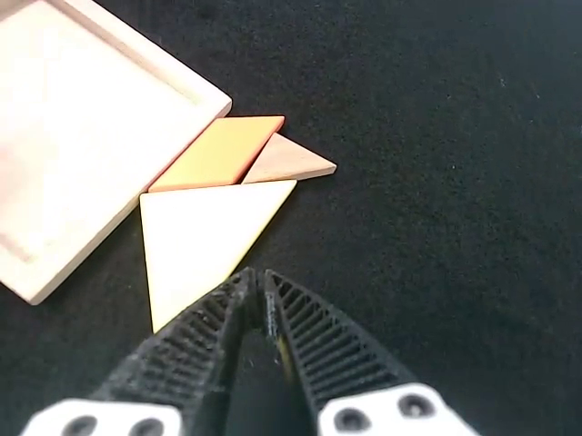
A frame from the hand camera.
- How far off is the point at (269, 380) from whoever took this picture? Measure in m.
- 0.161m
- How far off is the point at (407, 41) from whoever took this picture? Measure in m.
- 0.252m
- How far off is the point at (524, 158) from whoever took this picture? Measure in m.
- 0.241m
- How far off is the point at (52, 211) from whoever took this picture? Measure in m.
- 0.162m
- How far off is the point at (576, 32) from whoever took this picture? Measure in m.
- 0.306m
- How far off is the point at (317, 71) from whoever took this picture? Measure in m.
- 0.225m
